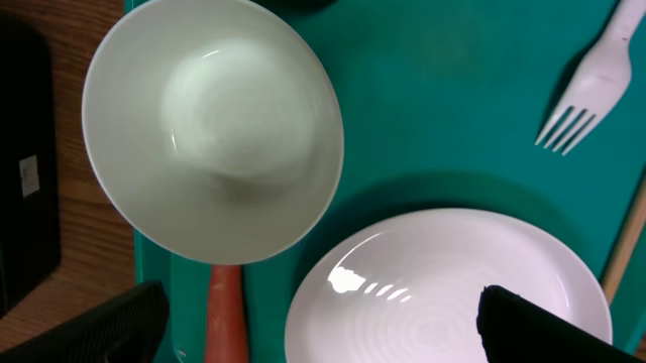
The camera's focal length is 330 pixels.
Needed: the hand-frame displacement taking the fingertips to the large pale plate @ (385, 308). No need to be exact. Spell it out.
right by two inches / down by four inches / forward by three inches
Tool tip moves 8 inches along its heading. Still short of the white bowl @ (214, 127) afterwards? Write 1 for yes and 0 for no.
0
aim check on the white bowl @ (214, 127), tolerance 1.1 inches
Write 1 for yes and 0 for no.
0
